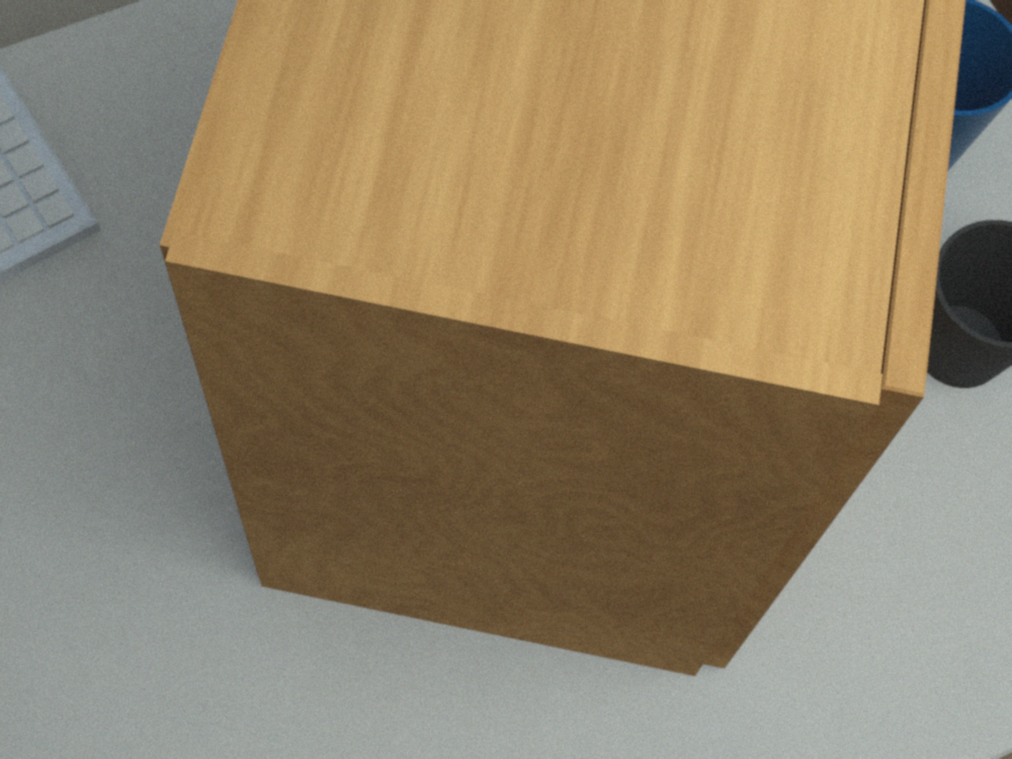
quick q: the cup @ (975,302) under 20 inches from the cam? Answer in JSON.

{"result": false}

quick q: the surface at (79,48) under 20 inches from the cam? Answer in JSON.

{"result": false}

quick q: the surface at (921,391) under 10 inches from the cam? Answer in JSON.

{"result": false}

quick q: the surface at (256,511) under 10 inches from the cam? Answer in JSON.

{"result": false}

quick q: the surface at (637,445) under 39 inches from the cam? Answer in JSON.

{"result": true}

